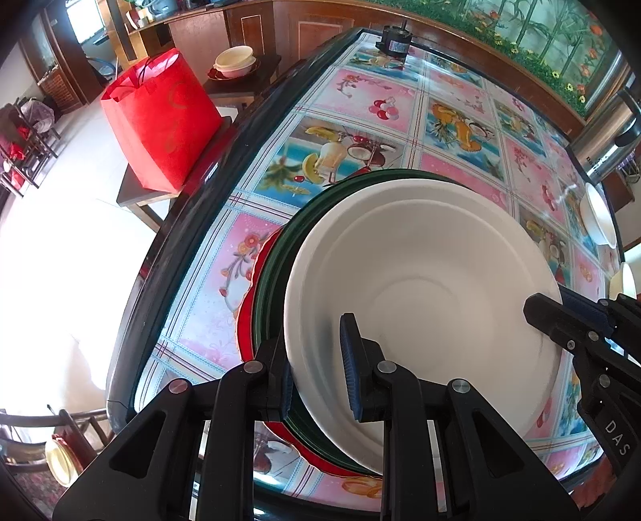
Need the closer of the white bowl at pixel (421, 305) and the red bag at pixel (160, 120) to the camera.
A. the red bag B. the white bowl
B
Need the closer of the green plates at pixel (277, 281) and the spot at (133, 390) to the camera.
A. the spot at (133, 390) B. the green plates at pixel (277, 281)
B
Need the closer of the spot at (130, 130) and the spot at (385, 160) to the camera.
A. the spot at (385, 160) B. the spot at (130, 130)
A
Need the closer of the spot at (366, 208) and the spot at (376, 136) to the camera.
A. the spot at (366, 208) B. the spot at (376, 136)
A
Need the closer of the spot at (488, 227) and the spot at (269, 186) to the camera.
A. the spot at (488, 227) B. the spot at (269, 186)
A
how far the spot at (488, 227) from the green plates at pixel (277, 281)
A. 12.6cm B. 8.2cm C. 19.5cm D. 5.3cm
A
